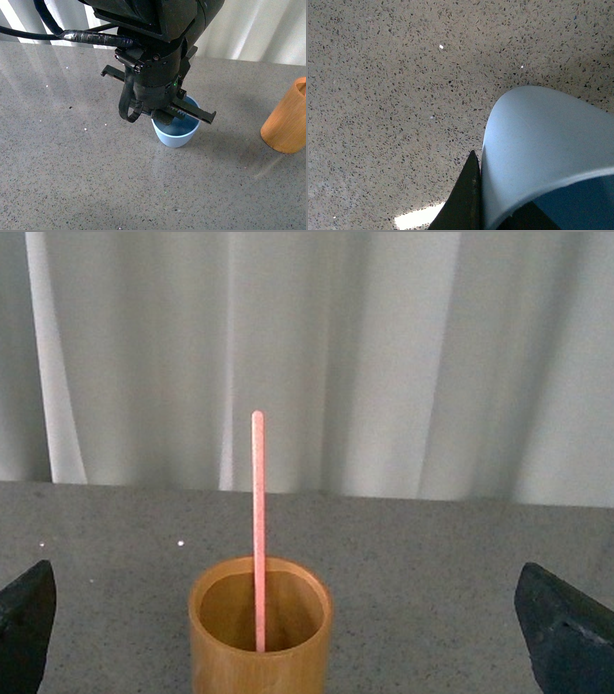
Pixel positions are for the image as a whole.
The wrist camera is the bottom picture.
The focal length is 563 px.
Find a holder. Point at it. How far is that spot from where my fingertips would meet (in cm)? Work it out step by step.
Where the fingertips would meet: pixel (273, 577), depth ≈ 10.0 cm
Holder: pixel (260, 692), depth ≈ 29.6 cm
Forward = object depth - fingertip depth = 29.6 - 10.0 = 19.6 cm
Right of the fingertips ≈ 0.9 cm
Down from the fingertips ≈ 10.5 cm
Total distance = √(forward² + right² + down²) = √(19.6² + 0.9² + 10.5²) = 22.3 cm
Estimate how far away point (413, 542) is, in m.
0.570
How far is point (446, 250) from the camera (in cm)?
48.8
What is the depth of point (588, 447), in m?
0.584
